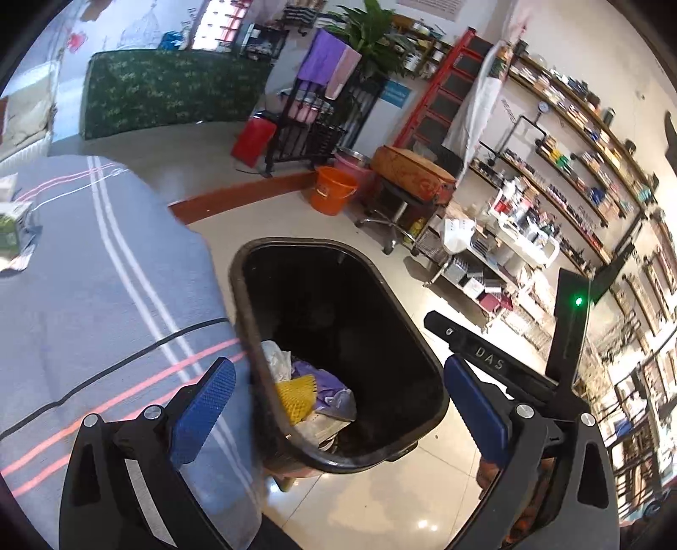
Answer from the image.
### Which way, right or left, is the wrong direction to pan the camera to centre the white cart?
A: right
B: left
B

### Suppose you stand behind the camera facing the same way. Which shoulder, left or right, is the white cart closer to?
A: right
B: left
A

